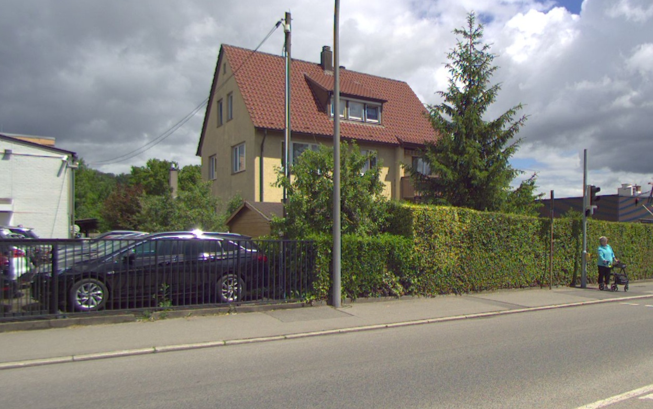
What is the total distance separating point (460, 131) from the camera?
1818cm

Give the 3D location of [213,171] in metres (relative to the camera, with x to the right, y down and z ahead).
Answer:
(-6.26, -1.75, 29.76)

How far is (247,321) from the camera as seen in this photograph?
912 centimetres

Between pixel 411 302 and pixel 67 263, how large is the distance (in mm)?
6707

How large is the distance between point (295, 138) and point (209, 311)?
53.9 feet

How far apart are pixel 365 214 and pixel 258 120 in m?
12.5

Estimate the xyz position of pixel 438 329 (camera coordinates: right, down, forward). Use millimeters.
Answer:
(1907, 2032, 8545)

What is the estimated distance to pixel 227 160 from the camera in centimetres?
2764

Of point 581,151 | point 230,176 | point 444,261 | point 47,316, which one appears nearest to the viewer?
point 47,316

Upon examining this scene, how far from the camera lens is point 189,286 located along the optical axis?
416 inches

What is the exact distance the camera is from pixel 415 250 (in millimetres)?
12504

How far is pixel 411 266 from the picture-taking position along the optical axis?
12523 millimetres

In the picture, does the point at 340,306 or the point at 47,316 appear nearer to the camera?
the point at 47,316

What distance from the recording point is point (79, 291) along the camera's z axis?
9.92m

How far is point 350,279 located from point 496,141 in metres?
9.62

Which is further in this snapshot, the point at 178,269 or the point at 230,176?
the point at 230,176

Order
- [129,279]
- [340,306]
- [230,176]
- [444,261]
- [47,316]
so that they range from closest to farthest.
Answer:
[47,316], [129,279], [340,306], [444,261], [230,176]

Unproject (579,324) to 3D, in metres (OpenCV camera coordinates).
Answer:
(4.52, 2.04, 8.76)

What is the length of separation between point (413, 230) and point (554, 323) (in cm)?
433

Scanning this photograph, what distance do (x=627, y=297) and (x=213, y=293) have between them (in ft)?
34.5

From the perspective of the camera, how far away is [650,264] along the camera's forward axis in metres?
18.4

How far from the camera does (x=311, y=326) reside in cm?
885
